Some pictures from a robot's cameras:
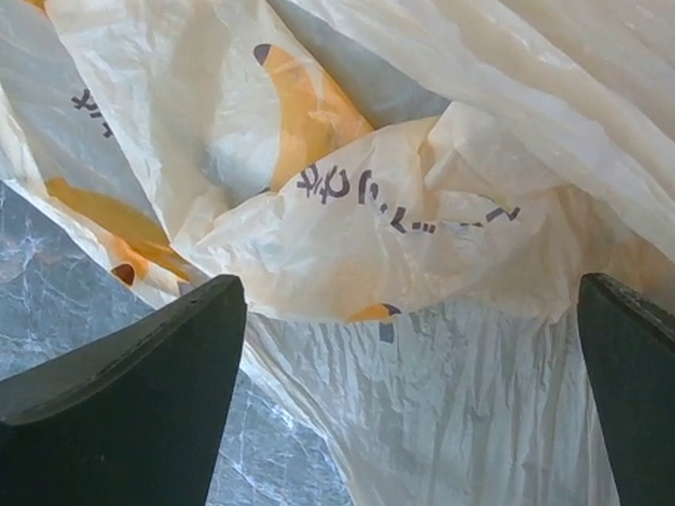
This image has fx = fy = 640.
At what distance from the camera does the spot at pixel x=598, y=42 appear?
The depth of the spot at pixel x=598, y=42 is 15.1 cm.
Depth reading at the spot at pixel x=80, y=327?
Along the camera's viewing axis, the spot at pixel x=80, y=327 is 23.5 cm out.
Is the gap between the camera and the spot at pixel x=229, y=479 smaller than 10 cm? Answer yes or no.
No.
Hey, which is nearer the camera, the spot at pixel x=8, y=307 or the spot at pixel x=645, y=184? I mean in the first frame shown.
Looking at the spot at pixel x=8, y=307 and the spot at pixel x=645, y=184, the camera sits closer to the spot at pixel x=645, y=184.
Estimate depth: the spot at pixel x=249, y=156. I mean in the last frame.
The depth of the spot at pixel x=249, y=156 is 17.9 cm.
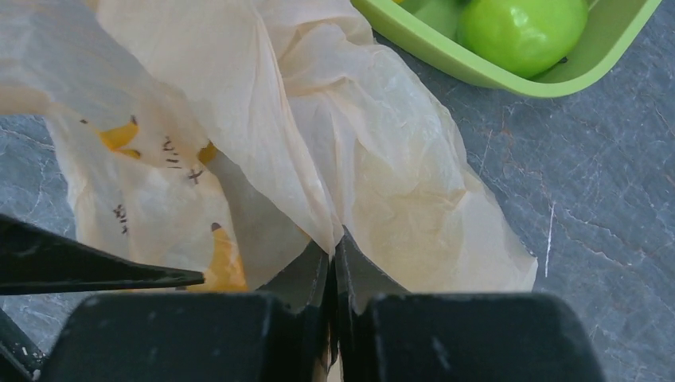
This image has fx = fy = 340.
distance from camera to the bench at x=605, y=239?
The bench at x=605, y=239 sits 31.6 cm from the camera.
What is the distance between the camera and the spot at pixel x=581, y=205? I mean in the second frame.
The estimated depth of the spot at pixel x=581, y=205 from the camera is 31.0 cm.
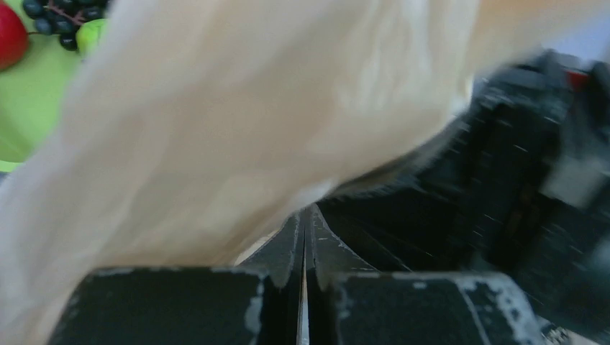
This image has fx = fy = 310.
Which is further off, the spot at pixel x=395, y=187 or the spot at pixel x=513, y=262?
For the spot at pixel x=395, y=187 versus the spot at pixel x=513, y=262, the deeper object is the spot at pixel x=395, y=187.
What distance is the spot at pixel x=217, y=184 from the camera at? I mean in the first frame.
The scene depth at the spot at pixel x=217, y=184 is 18.2 cm.
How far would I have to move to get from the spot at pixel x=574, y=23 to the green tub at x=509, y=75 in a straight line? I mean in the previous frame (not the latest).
The real-world distance between the spot at pixel x=574, y=23 and the green tub at x=509, y=75 is approximately 6.2 cm.
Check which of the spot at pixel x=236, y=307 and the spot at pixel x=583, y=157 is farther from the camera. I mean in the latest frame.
Between the spot at pixel x=236, y=307 and the spot at pixel x=583, y=157, the more distant from the lens is the spot at pixel x=583, y=157.
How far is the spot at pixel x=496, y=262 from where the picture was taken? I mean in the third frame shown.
The distance from the camera to the spot at pixel x=496, y=262 is 8.8 cm.
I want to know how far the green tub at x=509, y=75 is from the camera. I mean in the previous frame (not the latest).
The camera is separated from the green tub at x=509, y=75 by 20.7 cm.
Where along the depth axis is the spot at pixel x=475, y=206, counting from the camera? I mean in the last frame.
In camera coordinates, the spot at pixel x=475, y=206 has a depth of 8.7 cm.
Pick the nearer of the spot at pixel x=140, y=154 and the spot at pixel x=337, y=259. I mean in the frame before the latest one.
Between the spot at pixel x=140, y=154 and the spot at pixel x=337, y=259, the one closer to the camera is the spot at pixel x=337, y=259.
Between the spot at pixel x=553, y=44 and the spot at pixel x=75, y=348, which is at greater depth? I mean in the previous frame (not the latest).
Looking at the spot at pixel x=553, y=44 and the spot at pixel x=75, y=348, the one further back is the spot at pixel x=553, y=44.
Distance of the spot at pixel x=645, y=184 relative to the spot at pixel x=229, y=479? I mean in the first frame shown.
The direct distance between the spot at pixel x=229, y=479 and the spot at pixel x=645, y=184 works out to 15.5 cm.
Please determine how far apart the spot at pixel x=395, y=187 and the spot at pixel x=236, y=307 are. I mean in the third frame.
Going straight from the spot at pixel x=395, y=187 to the spot at pixel x=236, y=307 covers 8.2 cm.
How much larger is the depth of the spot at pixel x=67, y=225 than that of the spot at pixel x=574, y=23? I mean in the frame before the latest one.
Depth-wise, the spot at pixel x=67, y=225 exceeds the spot at pixel x=574, y=23 by 3.6 cm.
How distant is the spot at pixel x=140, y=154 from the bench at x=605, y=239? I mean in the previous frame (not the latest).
A straight line from the bench at x=605, y=239 to the spot at pixel x=140, y=154 would be 38.7 cm long.
